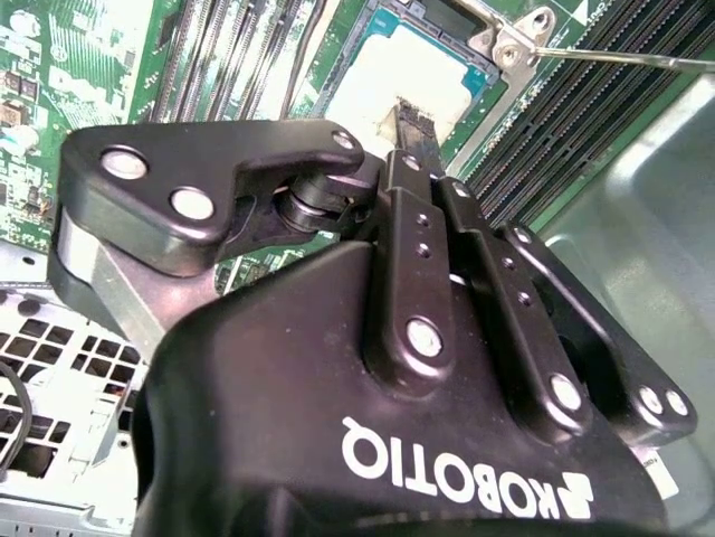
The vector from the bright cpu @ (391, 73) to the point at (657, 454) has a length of 14.3 centimeters.
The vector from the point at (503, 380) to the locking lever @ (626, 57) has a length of 9.8 centimeters.
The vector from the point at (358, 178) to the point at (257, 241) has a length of 2.8 centimeters.
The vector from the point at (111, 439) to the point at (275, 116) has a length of 18.5 centimeters.
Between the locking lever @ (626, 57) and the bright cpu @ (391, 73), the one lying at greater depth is the bright cpu.
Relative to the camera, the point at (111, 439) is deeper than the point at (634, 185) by 5.6 centimeters.
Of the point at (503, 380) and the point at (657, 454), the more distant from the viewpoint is the point at (657, 454).
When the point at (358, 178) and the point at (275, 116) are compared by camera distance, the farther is the point at (275, 116).
